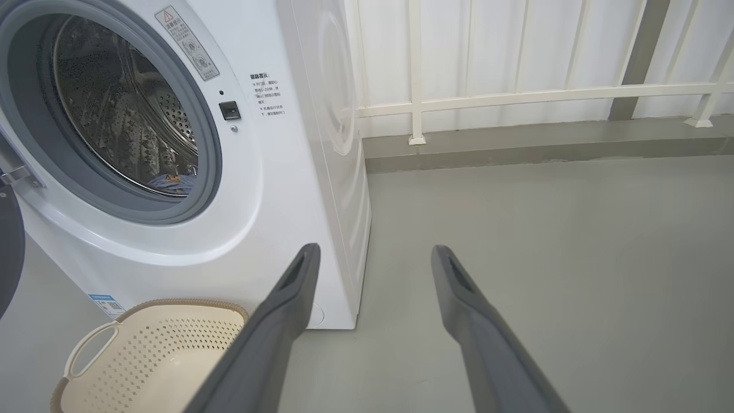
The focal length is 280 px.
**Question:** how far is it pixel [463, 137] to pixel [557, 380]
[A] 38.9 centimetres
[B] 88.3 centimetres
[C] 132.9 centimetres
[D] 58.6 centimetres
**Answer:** [B] 88.3 centimetres

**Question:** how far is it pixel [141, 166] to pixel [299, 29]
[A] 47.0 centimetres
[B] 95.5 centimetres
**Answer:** [A] 47.0 centimetres

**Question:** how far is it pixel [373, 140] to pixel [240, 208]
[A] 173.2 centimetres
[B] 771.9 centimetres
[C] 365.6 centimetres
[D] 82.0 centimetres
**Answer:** [D] 82.0 centimetres

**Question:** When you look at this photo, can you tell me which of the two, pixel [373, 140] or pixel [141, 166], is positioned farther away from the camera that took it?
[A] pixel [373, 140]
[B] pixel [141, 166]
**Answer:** [A] pixel [373, 140]

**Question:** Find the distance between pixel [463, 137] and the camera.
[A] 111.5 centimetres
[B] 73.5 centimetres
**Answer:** [A] 111.5 centimetres

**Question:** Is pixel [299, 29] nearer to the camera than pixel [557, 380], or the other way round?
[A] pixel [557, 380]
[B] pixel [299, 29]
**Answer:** [B] pixel [299, 29]

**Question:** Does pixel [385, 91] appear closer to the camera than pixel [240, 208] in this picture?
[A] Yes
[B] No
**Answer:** [B] No

